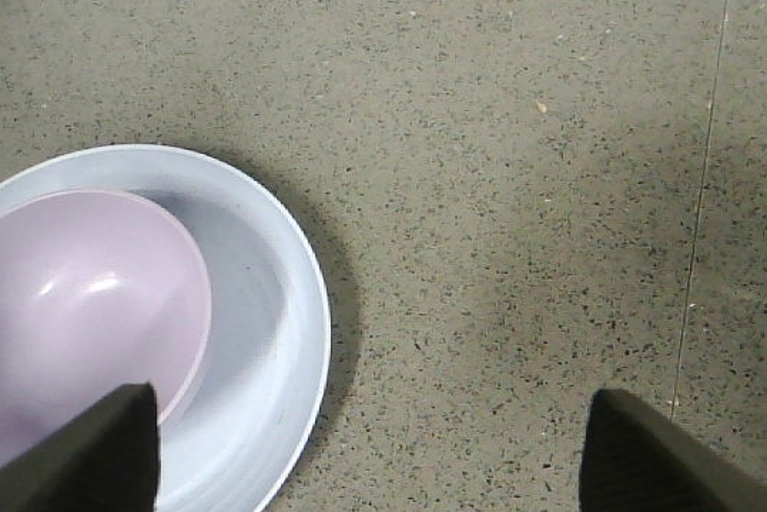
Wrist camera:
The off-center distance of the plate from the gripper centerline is 7cm to the left.
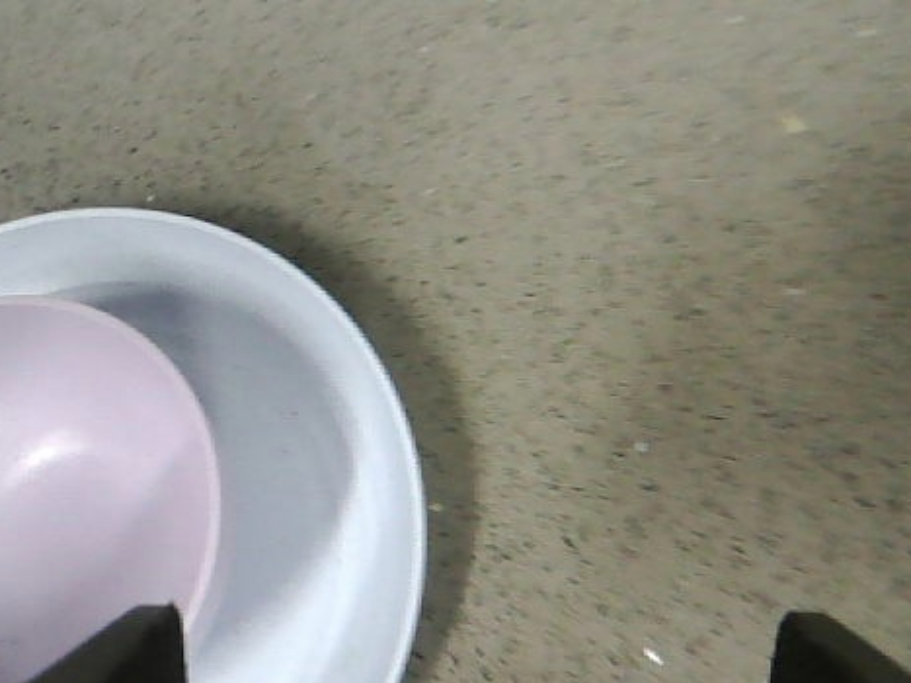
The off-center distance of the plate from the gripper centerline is 5cm to the left.
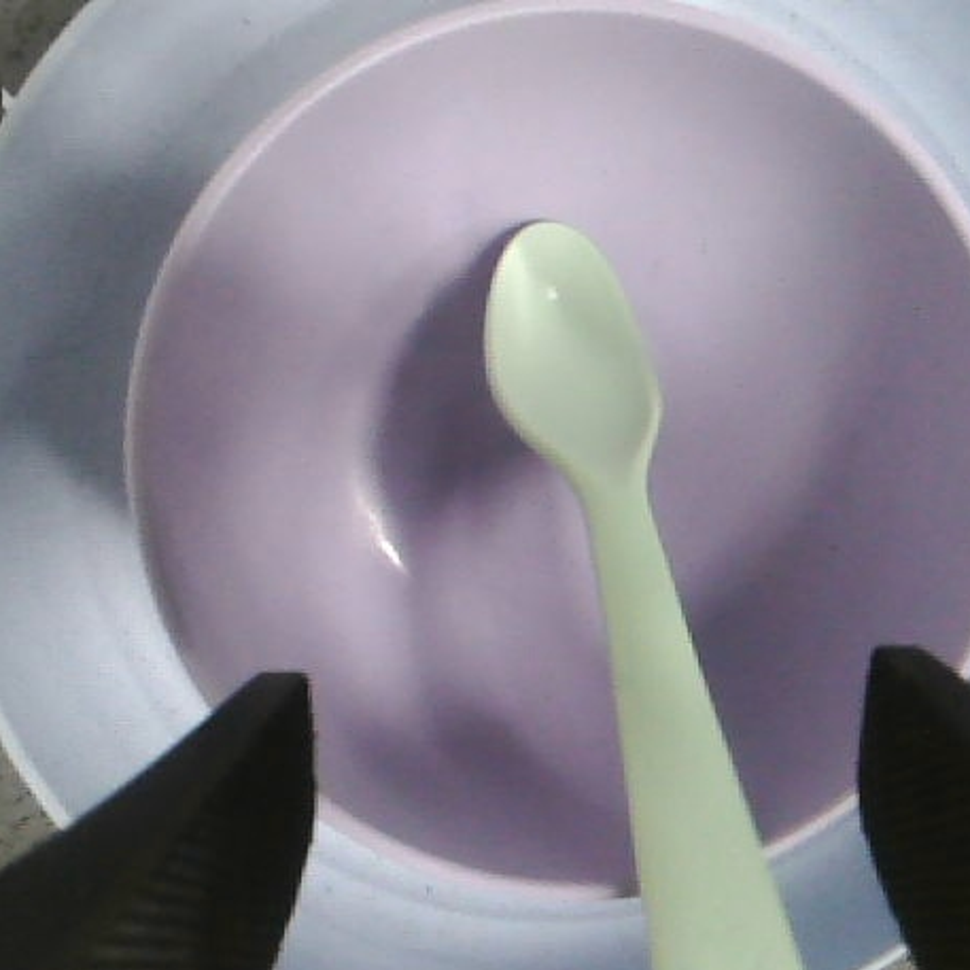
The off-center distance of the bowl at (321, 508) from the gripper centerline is 4cm to the left.
